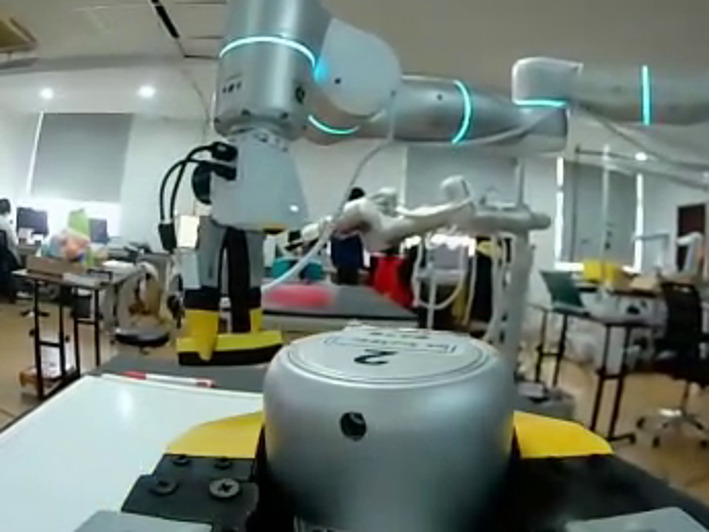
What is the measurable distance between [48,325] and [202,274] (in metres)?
3.857

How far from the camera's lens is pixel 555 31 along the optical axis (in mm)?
2612

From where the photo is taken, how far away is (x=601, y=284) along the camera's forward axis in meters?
4.191

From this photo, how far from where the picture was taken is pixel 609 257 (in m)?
4.458

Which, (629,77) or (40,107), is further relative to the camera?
(40,107)

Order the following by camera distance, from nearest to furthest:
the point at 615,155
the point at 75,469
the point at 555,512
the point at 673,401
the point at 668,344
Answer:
1. the point at 555,512
2. the point at 75,469
3. the point at 668,344
4. the point at 673,401
5. the point at 615,155

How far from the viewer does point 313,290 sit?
1.810 metres

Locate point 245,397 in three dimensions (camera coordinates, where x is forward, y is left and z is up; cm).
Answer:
(56.5, 15.0, -18.1)

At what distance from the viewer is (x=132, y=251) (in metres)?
4.345

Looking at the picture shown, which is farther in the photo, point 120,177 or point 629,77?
point 120,177

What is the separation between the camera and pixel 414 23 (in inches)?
112.66

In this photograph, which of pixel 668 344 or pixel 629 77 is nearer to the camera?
pixel 629 77

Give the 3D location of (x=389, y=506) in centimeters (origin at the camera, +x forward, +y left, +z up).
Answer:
(7.0, -0.5, -4.4)

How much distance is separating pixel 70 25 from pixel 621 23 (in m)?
4.324

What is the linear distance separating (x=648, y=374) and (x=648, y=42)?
2.883 meters

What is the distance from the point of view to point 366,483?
7.1 centimetres

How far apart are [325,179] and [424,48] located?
195.9 cm

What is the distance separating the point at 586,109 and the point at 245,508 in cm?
75.7

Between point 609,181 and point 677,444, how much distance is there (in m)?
3.529

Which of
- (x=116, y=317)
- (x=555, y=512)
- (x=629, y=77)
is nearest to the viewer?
(x=555, y=512)

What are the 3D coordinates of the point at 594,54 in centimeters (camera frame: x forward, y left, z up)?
(279.4, -190.5, 168.3)

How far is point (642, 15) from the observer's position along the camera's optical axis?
2081mm

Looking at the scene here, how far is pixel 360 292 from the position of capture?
206.6 centimetres
